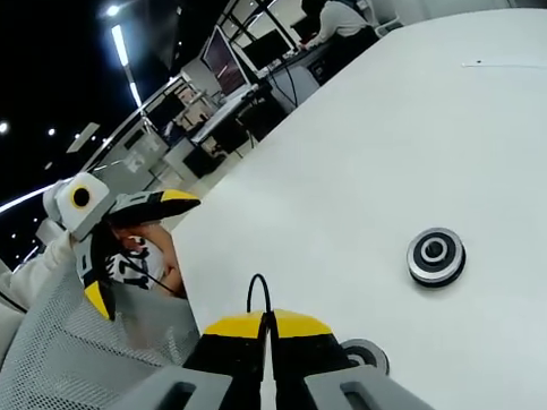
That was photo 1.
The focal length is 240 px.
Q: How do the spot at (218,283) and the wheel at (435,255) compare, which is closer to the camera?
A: wheel at (435,255)
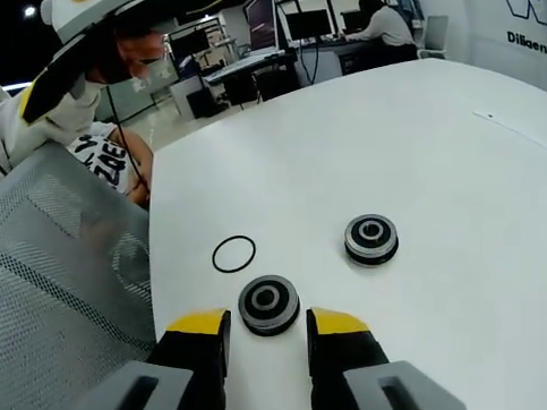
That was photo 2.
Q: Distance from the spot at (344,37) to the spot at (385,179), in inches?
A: 88.0
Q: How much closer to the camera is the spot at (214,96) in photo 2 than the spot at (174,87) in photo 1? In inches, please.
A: 53.0
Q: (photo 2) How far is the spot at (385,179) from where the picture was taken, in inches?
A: 9.5
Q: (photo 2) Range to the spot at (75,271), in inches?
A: 6.6
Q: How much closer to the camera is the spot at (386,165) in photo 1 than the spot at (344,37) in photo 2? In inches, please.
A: 60.0
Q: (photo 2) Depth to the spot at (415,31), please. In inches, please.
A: 59.4
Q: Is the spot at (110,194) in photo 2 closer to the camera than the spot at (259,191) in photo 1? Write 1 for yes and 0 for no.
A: 1
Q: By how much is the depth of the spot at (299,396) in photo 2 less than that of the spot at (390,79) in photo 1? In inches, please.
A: 11.8
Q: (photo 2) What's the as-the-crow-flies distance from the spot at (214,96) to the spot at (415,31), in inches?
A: 122.4
